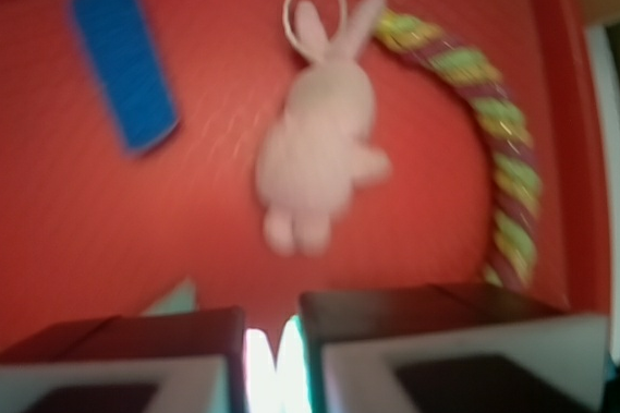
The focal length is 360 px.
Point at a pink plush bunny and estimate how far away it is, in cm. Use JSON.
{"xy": [317, 157], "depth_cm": 13.0}
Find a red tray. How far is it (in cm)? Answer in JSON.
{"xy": [68, 229], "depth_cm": 16.1}
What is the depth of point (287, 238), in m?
0.15
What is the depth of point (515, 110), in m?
0.15
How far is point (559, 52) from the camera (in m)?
0.15
